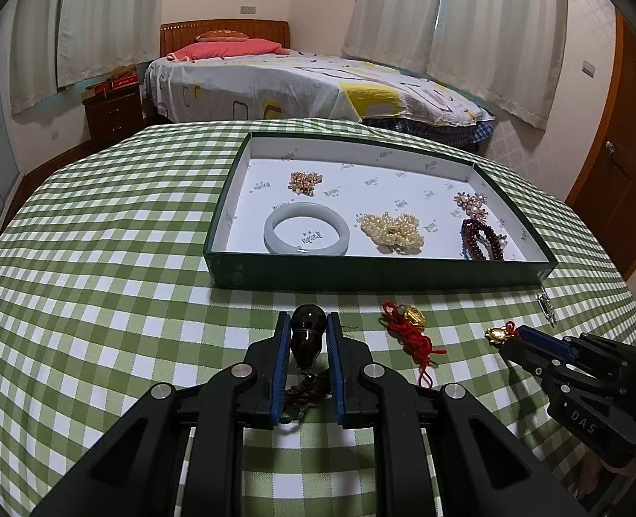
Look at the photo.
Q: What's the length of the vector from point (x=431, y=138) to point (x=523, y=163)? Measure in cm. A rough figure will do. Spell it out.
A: one hundred two centimetres
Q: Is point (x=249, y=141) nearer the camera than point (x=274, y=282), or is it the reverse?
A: point (x=274, y=282)
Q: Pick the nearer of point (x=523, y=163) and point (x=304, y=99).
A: point (x=304, y=99)
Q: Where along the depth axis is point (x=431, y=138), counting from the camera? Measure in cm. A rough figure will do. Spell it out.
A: eighty-six centimetres
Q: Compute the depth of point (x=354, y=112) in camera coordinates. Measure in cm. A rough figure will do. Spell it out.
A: fifty-one centimetres
